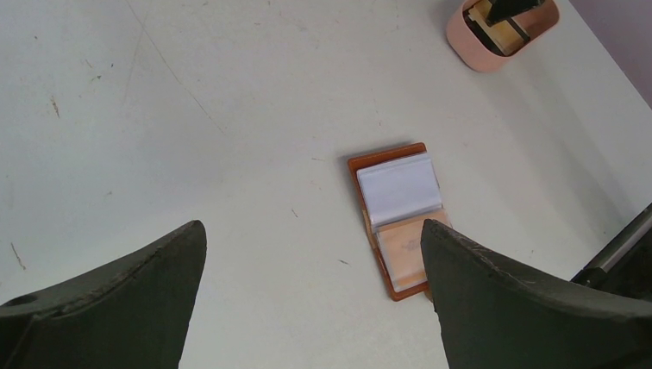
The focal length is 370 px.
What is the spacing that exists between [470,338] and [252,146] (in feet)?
1.056

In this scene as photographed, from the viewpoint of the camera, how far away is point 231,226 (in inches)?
14.16

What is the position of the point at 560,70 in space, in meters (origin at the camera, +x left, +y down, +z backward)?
(-0.366, -0.179, -0.584)

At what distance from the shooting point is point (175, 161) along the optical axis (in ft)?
1.186

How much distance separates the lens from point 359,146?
0.431m

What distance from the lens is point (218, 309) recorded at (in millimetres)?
334

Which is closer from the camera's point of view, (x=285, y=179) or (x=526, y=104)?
(x=285, y=179)

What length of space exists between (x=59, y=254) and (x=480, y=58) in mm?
527

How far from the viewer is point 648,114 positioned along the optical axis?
2.025 ft

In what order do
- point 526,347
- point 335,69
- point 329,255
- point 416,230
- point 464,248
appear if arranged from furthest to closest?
1. point 335,69
2. point 416,230
3. point 329,255
4. point 464,248
5. point 526,347

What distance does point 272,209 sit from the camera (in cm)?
37.7

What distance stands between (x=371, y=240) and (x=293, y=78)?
0.673ft

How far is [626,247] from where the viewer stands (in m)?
0.503

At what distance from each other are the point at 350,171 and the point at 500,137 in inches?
9.07

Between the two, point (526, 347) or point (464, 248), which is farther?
point (464, 248)

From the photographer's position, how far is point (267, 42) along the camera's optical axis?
43.6 centimetres

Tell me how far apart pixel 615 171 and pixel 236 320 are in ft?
1.867

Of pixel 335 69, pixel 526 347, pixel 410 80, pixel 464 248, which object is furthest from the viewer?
pixel 410 80

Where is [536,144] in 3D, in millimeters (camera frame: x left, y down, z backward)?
(-291, -56, -519)

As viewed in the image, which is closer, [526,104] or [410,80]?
[410,80]

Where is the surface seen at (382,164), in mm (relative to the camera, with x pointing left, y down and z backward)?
(-62, -22, -412)

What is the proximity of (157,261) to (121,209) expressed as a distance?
0.272m

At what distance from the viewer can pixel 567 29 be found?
0.622 m
